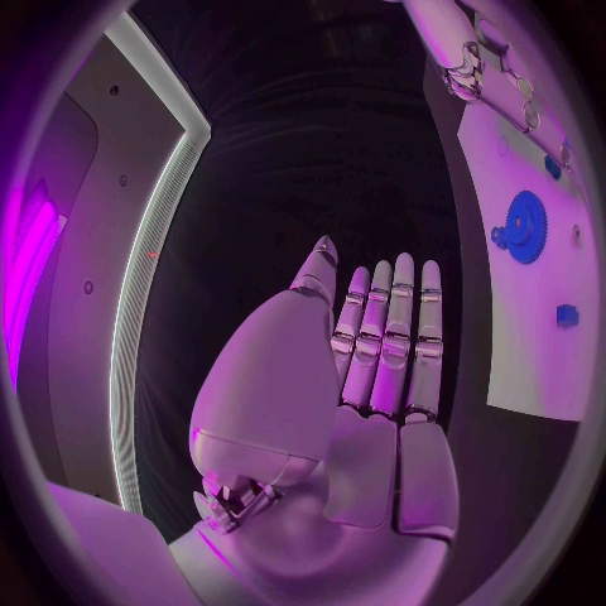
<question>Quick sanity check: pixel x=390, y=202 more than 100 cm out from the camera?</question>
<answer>no</answer>
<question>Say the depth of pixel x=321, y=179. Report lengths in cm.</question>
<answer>About 68.2 cm.</answer>
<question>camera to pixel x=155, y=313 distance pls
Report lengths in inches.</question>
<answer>That's 34.0 in.</answer>
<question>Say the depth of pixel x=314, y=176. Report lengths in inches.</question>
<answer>27.4 in.</answer>
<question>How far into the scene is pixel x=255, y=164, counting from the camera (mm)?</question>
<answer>Estimated at 827 mm.</answer>
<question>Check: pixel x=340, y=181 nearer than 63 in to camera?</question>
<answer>yes</answer>
